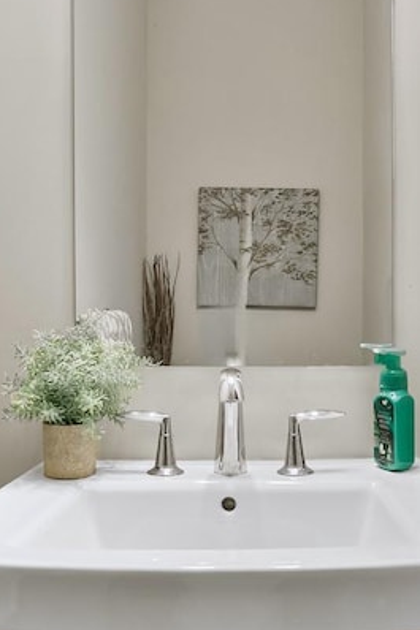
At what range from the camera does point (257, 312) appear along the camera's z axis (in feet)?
4.57

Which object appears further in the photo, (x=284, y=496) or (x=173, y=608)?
(x=284, y=496)

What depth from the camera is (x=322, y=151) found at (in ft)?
4.56

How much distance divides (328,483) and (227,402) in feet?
0.61

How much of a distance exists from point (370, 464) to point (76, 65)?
2.56ft

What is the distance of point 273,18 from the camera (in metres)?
1.40

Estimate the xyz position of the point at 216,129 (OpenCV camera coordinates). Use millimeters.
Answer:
(11, -297, 1399)

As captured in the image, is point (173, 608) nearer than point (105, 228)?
Yes

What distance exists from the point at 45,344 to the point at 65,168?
0.30m

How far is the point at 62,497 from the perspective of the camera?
3.89 ft

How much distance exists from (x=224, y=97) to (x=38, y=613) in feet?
2.84

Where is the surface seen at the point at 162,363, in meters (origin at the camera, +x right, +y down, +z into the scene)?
(-0.08, 0.08, 1.40)

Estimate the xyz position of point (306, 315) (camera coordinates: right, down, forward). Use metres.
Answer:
(0.16, 0.00, 1.39)

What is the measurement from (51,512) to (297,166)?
654mm

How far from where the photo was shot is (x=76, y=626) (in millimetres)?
846

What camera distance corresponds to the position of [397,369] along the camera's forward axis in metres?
1.28

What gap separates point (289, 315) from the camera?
1.39 meters

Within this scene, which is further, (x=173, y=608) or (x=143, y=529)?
(x=143, y=529)

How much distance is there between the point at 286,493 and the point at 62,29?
0.81 m

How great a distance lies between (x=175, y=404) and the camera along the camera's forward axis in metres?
1.39

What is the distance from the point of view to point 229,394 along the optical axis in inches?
50.1
